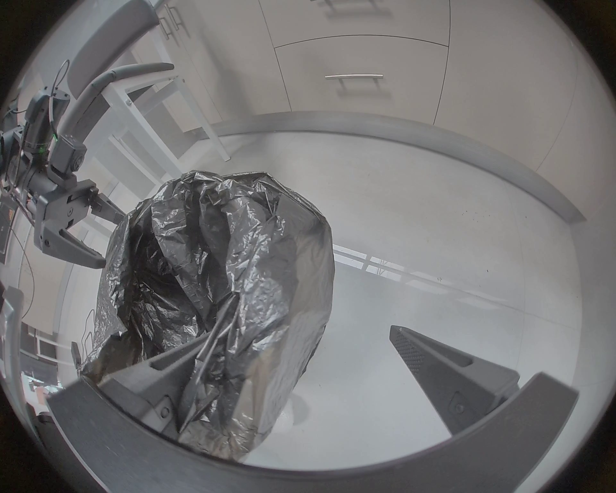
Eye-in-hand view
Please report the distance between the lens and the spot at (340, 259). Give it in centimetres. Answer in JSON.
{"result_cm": 33.5}
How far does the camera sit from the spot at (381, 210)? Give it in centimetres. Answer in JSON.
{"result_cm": 36.6}
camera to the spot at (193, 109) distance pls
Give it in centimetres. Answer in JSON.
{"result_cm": 39.8}
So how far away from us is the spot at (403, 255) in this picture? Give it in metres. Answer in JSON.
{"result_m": 0.310}
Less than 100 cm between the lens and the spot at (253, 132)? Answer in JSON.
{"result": true}
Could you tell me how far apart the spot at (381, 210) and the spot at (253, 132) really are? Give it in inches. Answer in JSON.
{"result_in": 28.6}
